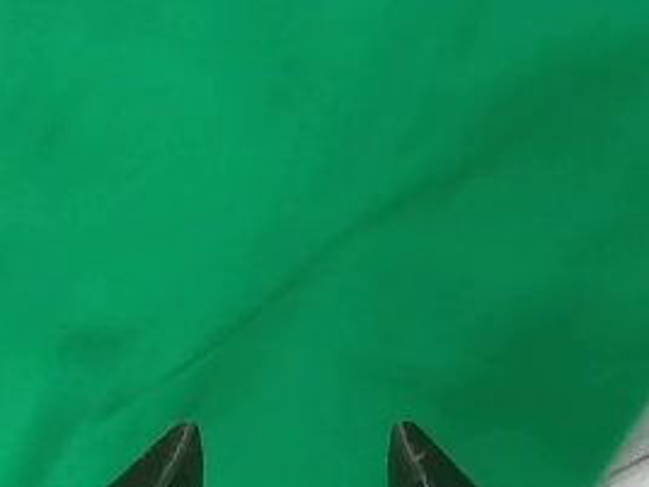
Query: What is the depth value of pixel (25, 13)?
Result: 25.9 centimetres.
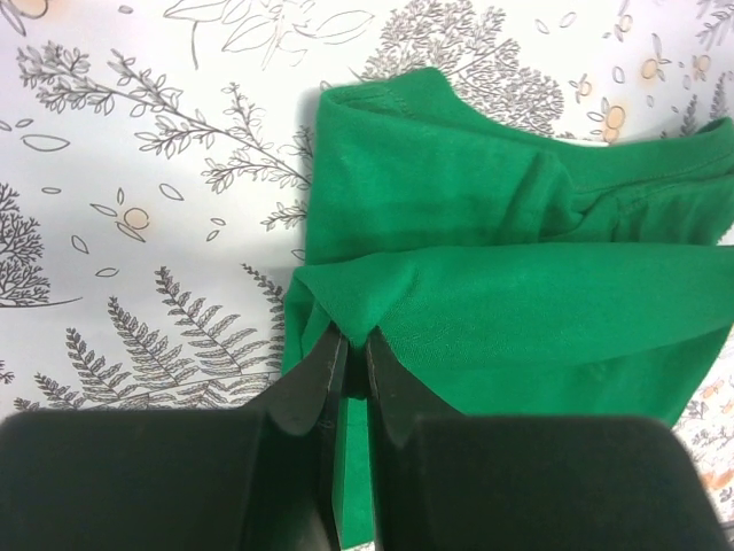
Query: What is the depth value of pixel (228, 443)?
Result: 3.7 centimetres.
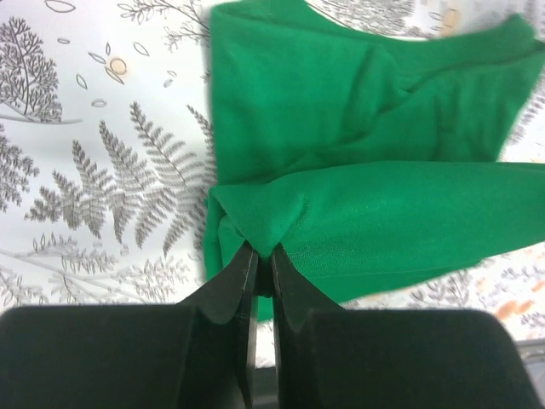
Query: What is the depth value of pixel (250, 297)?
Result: 9.9 centimetres.
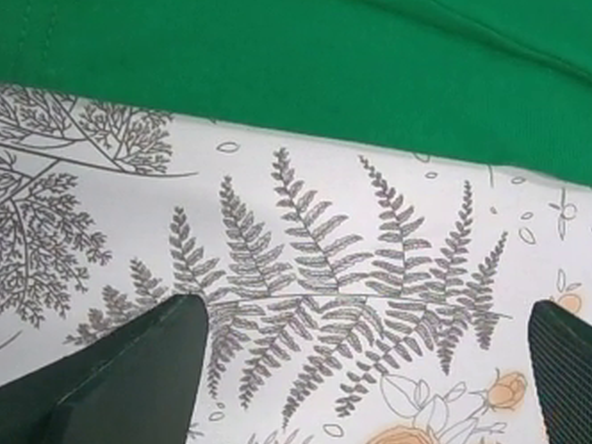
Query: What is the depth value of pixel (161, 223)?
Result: 22.3 centimetres.
